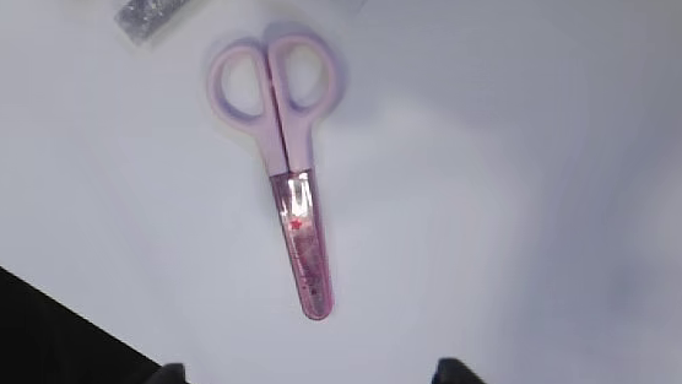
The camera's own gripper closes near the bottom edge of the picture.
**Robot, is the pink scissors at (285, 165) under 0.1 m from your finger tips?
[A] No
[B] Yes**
[A]

